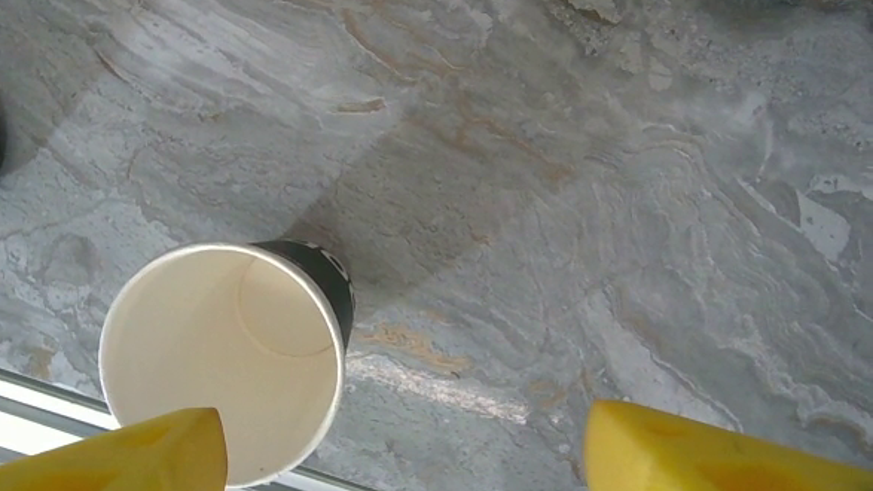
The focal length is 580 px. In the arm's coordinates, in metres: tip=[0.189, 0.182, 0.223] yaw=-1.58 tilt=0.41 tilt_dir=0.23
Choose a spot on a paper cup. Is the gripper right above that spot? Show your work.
Paper cup: at (220, 354)
Spot straight below the gripper: (443, 265)
Gap right in the image ≈ -0.104 m
Gap up in the image ≈ -0.037 m
Image right, in the arm's axes = (cos(yaw), sin(yaw)) = (cos(-1.58), sin(-1.58)) = (-0.009, -1.000)
Image up, in the arm's axes = (-sin(yaw), cos(yaw)) = (1.000, -0.009)
Move = gap right × image right + gap up × image up = -0.104 × (-0.009, -1.000) + (-0.037) × (1.000, -0.009) = (-0.036, 0.104) m
Goal = tip + move = (0.189, 0.182) + (-0.036, 0.104) = (0.153, 0.286) m
Distance to move = √((-0.036)² + 0.104²) = 0.110 m
Lined up (within 0.02 m)? 0.110 ≥ 0.02, so no
